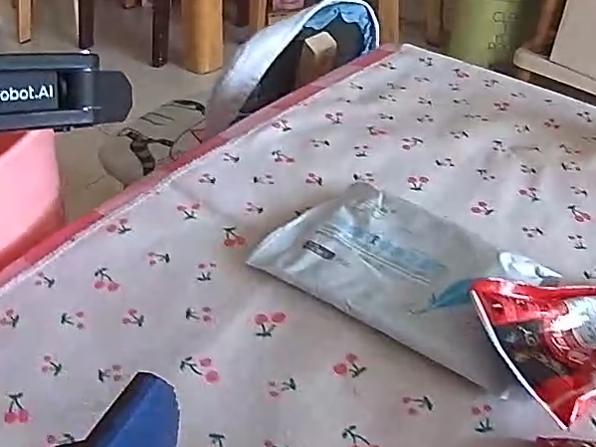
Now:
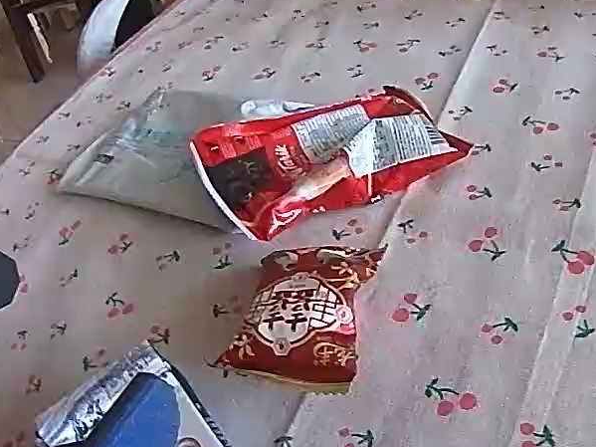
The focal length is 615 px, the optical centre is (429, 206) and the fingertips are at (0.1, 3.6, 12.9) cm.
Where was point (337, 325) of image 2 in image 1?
out of view
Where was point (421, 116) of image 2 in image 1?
out of view
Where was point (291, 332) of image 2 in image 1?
out of view
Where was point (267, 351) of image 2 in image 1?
out of view
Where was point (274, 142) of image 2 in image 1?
[550, 316]
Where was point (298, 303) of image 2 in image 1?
out of view
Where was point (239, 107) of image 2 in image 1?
[496, 255]
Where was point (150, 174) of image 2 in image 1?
[389, 295]
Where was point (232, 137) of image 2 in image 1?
[511, 298]
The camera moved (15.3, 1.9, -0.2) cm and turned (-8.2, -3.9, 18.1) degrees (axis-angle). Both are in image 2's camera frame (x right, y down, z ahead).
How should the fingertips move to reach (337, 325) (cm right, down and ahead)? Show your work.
Same point in image 1: out of view, so can't triangulate
Estimated depth ≈ 20.0 cm
Right of the camera = (x − centre x) × depth ÷ focal length = (337 − 429) × 20.0 ÷ 615 = -3.0 cm
Down from the camera = (y − centre y) × depth ÷ focal length = (325 − 206) × 20.0 ÷ 615 = 3.9 cm
Offset = (right, down, depth) − fingertips = (-3.0, 3.9, 20.0) − (0.1, 3.6, 12.9) = (-3.1, 0.3, 7.1) cm
Between the fingers? no
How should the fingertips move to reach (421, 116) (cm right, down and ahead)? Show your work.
Same point in image 1: out of view, so can't triangulate
Estimated depth ≈ 28.1 cm
Right of the camera = (x − centre x) × depth ÷ focal length = (421 − 429) × 28.1 ÷ 615 = -0.4 cm
Down from the camera = (y − centre y) × depth ÷ focal length = (116 − 206) × 28.1 ÷ 615 = -4.1 cm
Offset = (right, down, depth) − fingertips = (-0.4, -4.1, 28.1) − (0.1, 3.6, 12.9) = (-0.5, -7.7, 15.2) cm
Between the fingers? no
